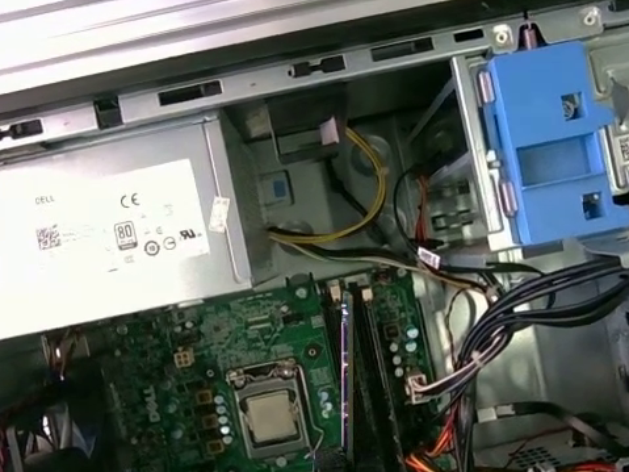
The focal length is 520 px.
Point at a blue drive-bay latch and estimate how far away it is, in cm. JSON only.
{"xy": [546, 120], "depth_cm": 21.7}
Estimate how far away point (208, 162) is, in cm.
23.0
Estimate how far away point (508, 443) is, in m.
0.382
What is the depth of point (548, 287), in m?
0.286
